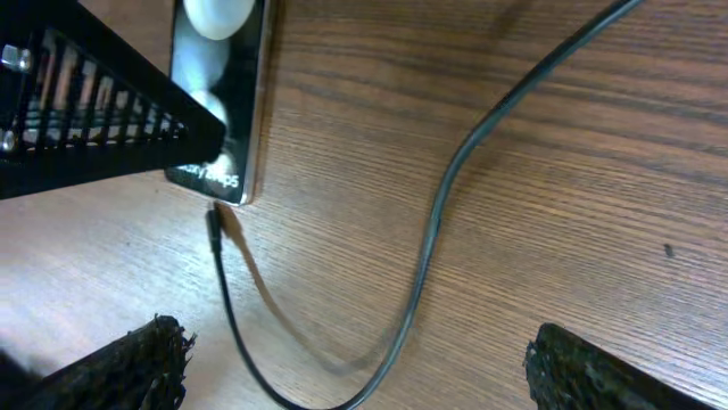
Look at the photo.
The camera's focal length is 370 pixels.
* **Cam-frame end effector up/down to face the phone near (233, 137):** up
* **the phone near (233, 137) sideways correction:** left 7.2 cm
